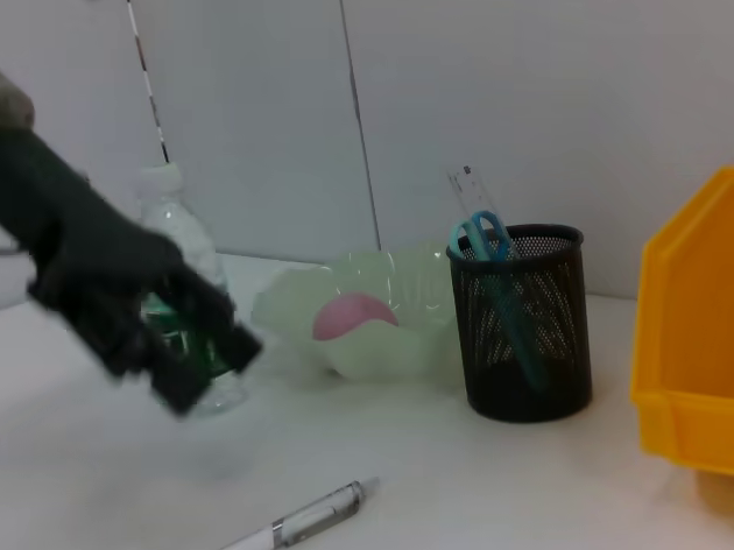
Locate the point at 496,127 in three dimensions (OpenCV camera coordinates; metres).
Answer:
(0.117, -0.133, 0.638)

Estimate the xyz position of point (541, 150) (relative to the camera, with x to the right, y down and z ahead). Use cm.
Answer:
(15.2, -10.8, 61.6)

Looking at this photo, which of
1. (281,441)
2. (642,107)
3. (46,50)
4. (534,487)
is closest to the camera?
(534,487)

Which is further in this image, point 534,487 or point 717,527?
point 534,487

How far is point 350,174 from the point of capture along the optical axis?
0.79 m

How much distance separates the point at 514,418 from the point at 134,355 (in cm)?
22.7

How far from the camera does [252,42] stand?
0.82 metres

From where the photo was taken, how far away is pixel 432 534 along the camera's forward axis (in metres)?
0.35

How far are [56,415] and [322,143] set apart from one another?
40.2 cm

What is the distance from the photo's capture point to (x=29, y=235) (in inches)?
15.36

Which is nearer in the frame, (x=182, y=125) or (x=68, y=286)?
(x=68, y=286)

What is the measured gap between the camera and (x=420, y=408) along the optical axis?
0.48 m

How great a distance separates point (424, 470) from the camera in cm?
40.3

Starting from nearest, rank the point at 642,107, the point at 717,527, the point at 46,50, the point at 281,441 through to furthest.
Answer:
the point at 717,527
the point at 281,441
the point at 642,107
the point at 46,50

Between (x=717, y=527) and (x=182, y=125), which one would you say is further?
(x=182, y=125)

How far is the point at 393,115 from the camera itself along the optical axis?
71.5 cm

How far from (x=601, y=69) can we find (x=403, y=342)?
0.891ft

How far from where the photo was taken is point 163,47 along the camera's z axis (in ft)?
3.08

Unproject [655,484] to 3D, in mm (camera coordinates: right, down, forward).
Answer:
(146, 106, 360)

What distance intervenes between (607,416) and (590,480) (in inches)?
2.71

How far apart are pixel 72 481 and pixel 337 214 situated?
1.465ft

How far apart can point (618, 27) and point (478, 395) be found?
0.992 feet

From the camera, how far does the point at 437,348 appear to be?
490 mm
